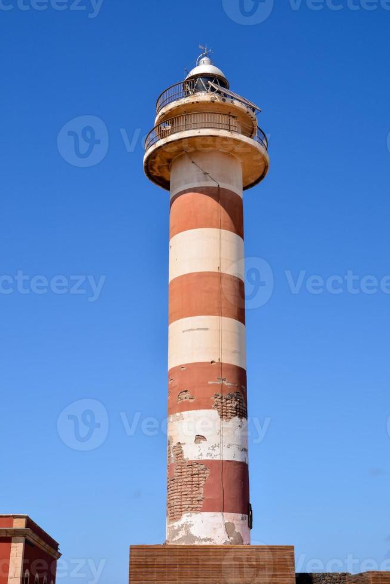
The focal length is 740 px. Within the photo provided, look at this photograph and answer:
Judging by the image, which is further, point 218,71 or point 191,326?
point 218,71

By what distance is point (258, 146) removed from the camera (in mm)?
25045

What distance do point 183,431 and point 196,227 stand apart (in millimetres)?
6505

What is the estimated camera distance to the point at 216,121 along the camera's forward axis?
81.6 feet

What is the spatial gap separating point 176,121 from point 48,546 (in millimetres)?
16946

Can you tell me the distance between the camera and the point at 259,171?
26.4 meters

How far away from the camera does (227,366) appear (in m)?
22.3

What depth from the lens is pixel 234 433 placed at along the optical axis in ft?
71.1

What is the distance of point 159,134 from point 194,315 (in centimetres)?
691

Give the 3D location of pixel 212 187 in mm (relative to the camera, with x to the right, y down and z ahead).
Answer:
(556, -3412, 24061)

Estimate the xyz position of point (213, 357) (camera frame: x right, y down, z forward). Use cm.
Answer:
(57, 196, 2222)

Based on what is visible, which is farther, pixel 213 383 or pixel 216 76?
pixel 216 76

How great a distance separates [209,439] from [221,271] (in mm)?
5293

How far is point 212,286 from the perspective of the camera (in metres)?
22.9

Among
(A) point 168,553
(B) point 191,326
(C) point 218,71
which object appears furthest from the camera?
(C) point 218,71

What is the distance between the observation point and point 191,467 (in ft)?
69.5

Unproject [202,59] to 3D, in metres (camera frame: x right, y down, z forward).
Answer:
(0.28, -8.61, 27.32)

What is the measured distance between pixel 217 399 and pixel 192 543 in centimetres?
408

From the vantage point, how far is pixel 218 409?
21.7 metres

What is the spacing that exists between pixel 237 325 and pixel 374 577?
8.20m

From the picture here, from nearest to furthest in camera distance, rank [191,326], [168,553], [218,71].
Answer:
1. [168,553]
2. [191,326]
3. [218,71]

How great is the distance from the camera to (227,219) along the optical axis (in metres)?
23.9
